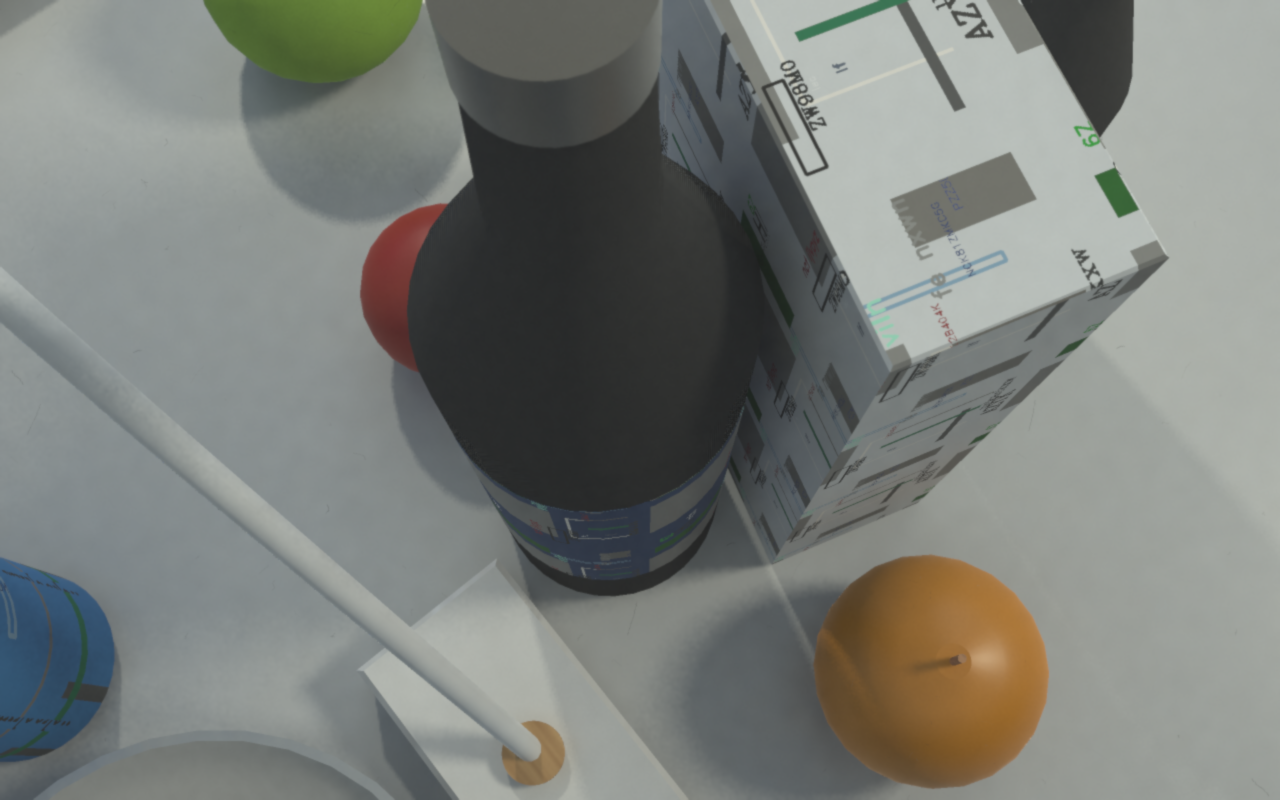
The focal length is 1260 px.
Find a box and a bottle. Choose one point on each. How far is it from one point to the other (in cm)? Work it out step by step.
Box: at (894, 235), depth: about 23.0 cm
Bottle: at (583, 295), depth: about 21.5 cm
Offset across the image: about 5.8 cm
Depth offset = 23.0 - 21.5 = 1.5 cm
Distance = sqrt(offset across the image^2 + depth offset^2) = sqrt(5.8^2 + 1.5^2) = 6.0 cm
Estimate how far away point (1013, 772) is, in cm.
41.7
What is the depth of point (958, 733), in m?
0.36
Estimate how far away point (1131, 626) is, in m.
0.43
